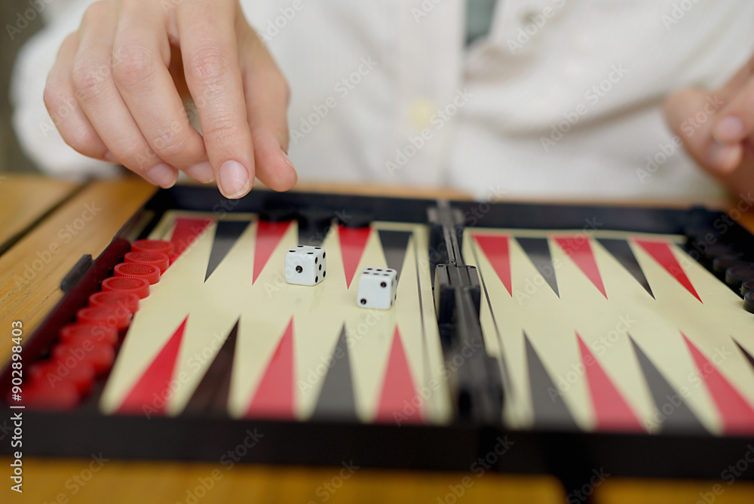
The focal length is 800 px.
distance from the point at <405, 409> to the red checker at <64, 374> (centimetres) = 8.9
depth at the red checker at <64, 374> (centimetres) = 20.8
estimated depth of the point at <197, 293> (centimetres) = 26.1
range to the point at <267, 347> (centimetres) = 22.9
